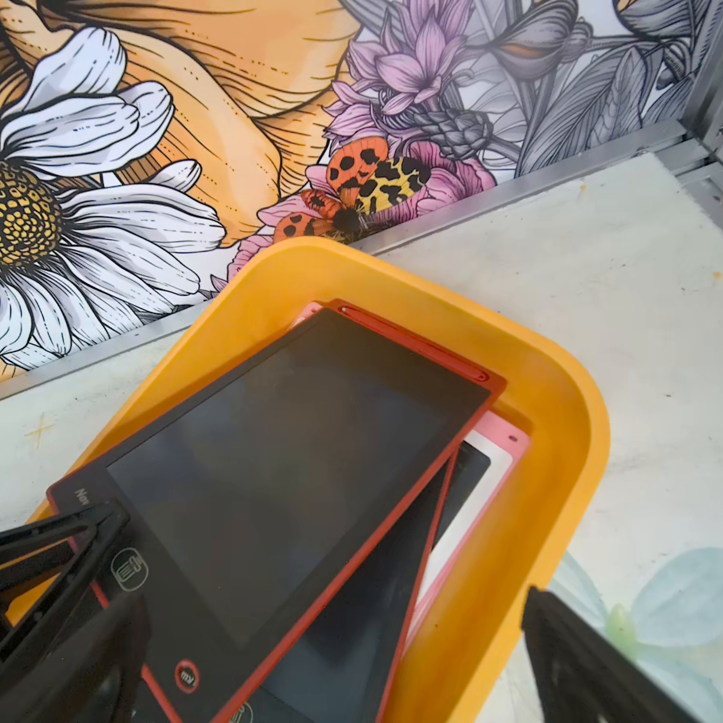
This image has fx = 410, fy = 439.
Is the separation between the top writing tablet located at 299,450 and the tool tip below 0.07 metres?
No
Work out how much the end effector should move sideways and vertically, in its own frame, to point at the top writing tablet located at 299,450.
Left: 0.022 metres; down: 0.044 metres
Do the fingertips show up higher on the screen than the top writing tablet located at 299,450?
No
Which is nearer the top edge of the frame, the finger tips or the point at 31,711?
The finger tips
